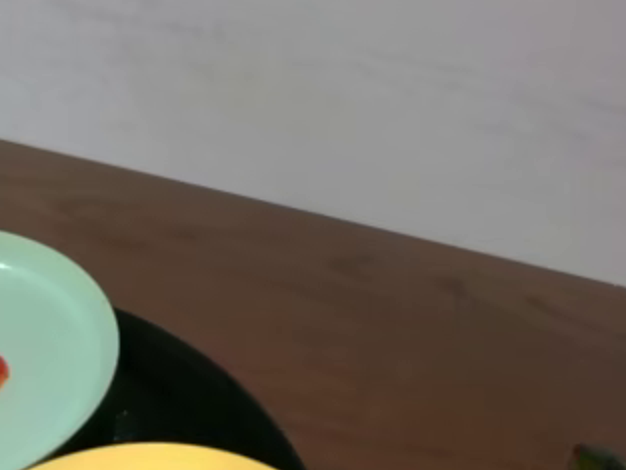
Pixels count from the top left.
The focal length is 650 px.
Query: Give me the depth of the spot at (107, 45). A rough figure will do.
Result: 577 mm
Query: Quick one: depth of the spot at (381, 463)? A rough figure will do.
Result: 371 mm
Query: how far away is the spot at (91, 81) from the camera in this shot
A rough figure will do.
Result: 590 mm
